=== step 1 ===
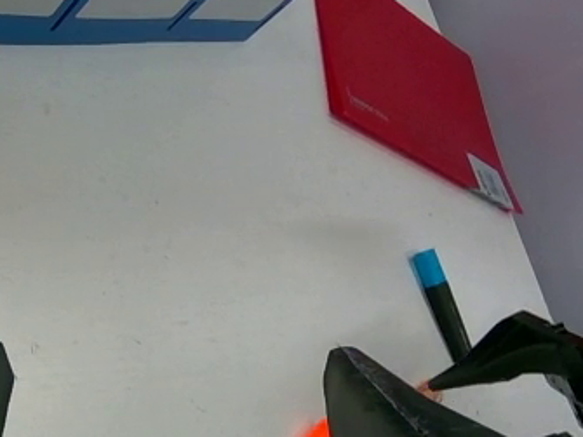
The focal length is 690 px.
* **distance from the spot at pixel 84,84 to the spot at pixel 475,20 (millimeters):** 672
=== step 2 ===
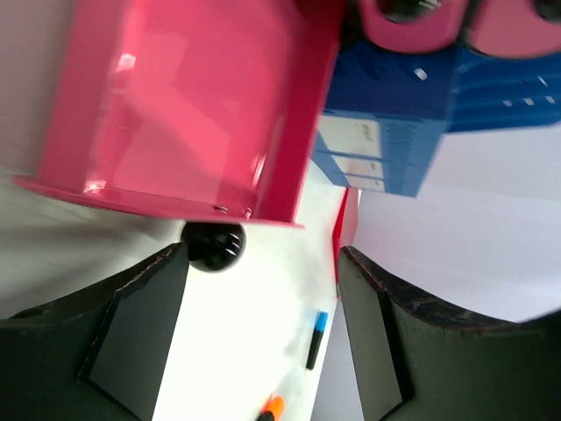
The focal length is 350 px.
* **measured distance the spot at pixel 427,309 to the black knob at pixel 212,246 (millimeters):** 99
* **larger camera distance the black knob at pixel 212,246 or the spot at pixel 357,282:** black knob at pixel 212,246
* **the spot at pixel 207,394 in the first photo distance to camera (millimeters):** 408
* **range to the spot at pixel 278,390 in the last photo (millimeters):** 461
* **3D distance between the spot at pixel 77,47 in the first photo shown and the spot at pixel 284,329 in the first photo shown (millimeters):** 237
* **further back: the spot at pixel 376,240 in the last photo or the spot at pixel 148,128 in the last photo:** spot at pixel 376,240 in the last photo
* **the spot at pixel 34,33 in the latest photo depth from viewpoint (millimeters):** 99
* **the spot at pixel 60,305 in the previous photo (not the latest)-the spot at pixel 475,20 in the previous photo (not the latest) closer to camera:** spot at pixel 60,305 in the previous photo (not the latest)
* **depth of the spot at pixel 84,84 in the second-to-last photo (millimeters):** 437
